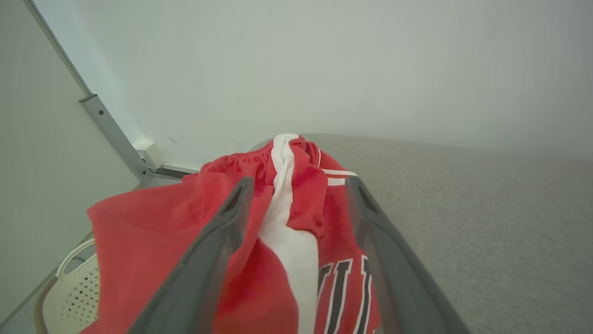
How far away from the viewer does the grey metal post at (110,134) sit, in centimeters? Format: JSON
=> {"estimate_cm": 63.2}
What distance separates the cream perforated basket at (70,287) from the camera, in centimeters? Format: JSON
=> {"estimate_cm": 46.5}
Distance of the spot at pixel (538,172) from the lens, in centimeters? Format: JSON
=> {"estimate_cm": 24.5}
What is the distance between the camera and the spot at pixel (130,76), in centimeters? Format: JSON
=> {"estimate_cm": 56.9}
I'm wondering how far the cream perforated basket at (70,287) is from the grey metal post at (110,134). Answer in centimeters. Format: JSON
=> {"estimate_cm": 41.0}
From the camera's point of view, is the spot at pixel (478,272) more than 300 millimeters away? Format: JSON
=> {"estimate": false}
